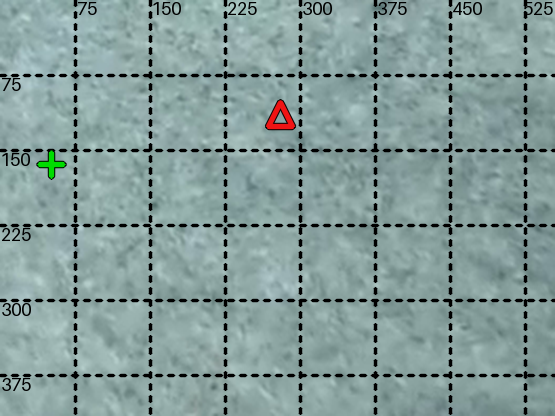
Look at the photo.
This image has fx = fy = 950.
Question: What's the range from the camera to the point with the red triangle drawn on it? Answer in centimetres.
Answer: Estimated at 20 centimetres.

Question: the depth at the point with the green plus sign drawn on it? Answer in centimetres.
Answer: Estimated at 19 centimetres.

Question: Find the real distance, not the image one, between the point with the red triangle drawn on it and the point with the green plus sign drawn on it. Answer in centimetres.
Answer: Roughly 5 centimetres.

